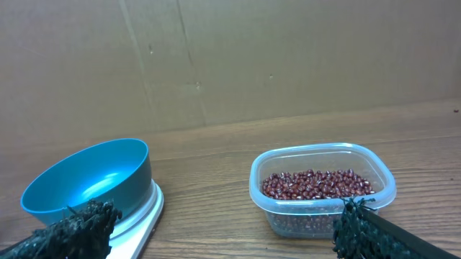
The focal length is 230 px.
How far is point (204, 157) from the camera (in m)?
0.509
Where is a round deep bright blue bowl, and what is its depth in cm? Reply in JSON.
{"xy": [103, 173], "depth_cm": 40.9}
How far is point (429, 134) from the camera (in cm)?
43.2
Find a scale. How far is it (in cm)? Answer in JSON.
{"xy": [133, 230], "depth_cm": 31.8}
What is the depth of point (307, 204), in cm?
24.2
